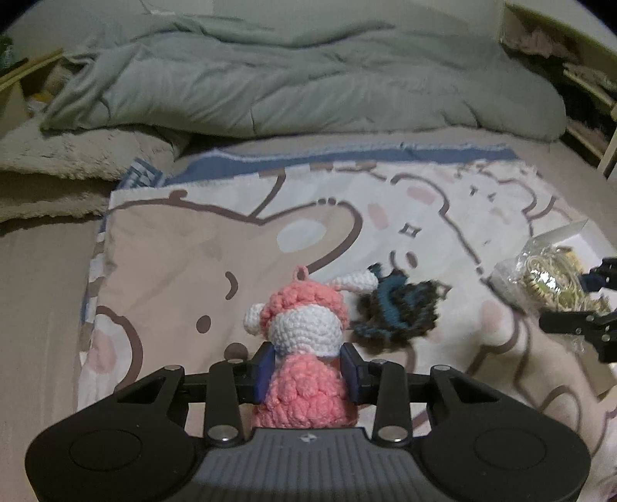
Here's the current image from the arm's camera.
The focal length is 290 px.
From where this photo was taken, how far away is point column 221, row 473?

4.7 centimetres

I want to know how far point column 214, row 170 is from point column 429, row 145.

47.9 centimetres

what is distance of point column 157, row 57 to the camera

37.2 centimetres

Quick one: point column 429, row 145 or point column 107, row 345, which is farther out from the camera?

Point column 429, row 145

Is point column 167, row 373 out past 5.1 centimetres from the camera? Return a boolean.

True

What's the straight distance from point column 167, row 373 over to point column 157, row 57?

59.7 centimetres

Please determine how far apart point column 221, row 473 and point column 107, row 345 are.

25.9 centimetres

Depth to point column 467, row 321, please.

30.2 centimetres

